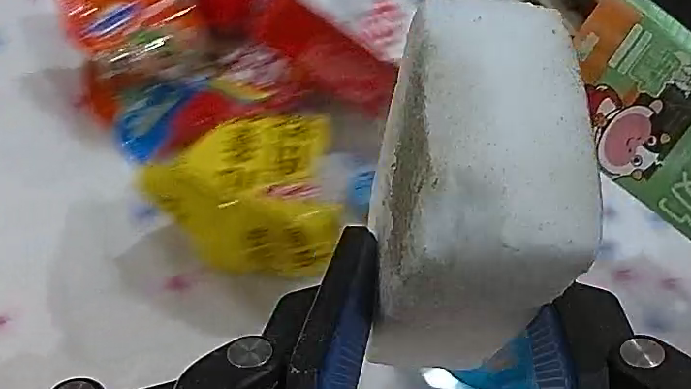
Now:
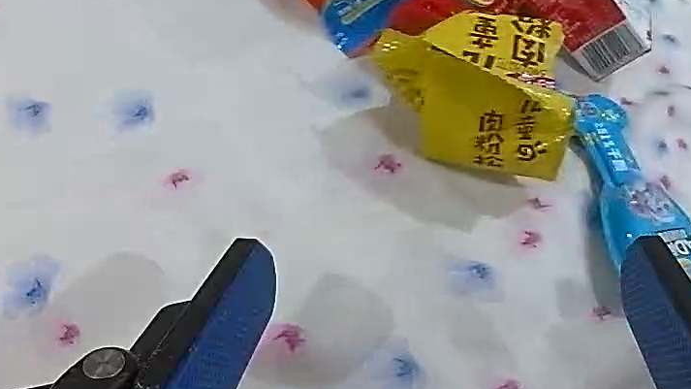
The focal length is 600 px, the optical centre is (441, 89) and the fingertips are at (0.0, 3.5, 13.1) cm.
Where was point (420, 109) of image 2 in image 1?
[193, 230]
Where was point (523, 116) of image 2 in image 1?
[287, 228]
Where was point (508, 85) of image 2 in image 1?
[263, 205]
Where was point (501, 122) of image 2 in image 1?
[267, 236]
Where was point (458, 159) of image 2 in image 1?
[243, 269]
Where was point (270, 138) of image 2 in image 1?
[71, 273]
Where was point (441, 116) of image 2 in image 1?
[213, 235]
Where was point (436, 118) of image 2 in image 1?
[210, 237]
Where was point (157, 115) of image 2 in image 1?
out of view
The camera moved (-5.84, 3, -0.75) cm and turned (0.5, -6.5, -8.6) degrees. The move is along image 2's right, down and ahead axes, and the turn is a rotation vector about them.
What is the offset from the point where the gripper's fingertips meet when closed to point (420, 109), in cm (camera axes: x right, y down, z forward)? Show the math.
In image 1: (193, 230)
Lens distortion: too large to triangulate
Depth by eye ≈ 19.5 cm
Right of the camera = (x − centre x) × depth ÷ focal length = (420 − 441) × 19.5 ÷ 600 = -0.7 cm
Down from the camera = (y − centre y) × depth ÷ focal length = (109 − 89) × 19.5 ÷ 600 = 0.7 cm
From the fingertips = (right, down, depth) − fingertips = (-0.7, 0.7, 19.5) − (0.0, 3.5, 13.1) = (-0.7, -2.8, 6.4) cm
Between the fingers? no
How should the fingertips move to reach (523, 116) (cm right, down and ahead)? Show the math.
In image 1: (287, 228)
Lens distortion: small
With the camera's turn undone = (287, 228) rotated by (-0.5, 6.5, 8.6) degrees = (339, 211)
Shift in x = 339 − 523 = -184 px
Pixels from centre = 339 − 441 = -102 px
Depth = (focal length × move right − pixels from centre × move ahead) ÷ shift = (600 × (-5.84) − (-102) × (-0.75)) ÷ (-184) = (-3504 − 76.5) ÷ (-184) = -3580.5 ÷ (-184) = 19.5 cm
Right of the camera = (x − centre x) × depth ÷ focal length = (523 − 441) × 19.5 ÷ 600 = 2.7 cm
Down from the camera = (y − centre y) × depth ÷ focal length = (116 − 89) × 19.5 ÷ 600 = 0.9 cm
From the fingertips = (right, down, depth) − fingertips = (2.7, 0.9, 19.5) − (0.0, 3.5, 13.1) = (2.7, -2.6, 6.4) cm
Between the fingers? no
